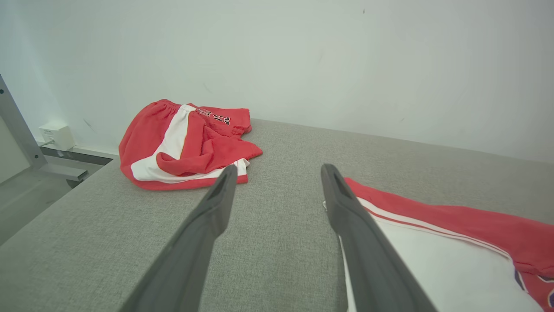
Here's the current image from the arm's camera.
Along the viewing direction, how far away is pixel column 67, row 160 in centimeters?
around 77.6 cm
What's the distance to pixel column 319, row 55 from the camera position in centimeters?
around 54.3 cm
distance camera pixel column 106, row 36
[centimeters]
around 57.9 cm
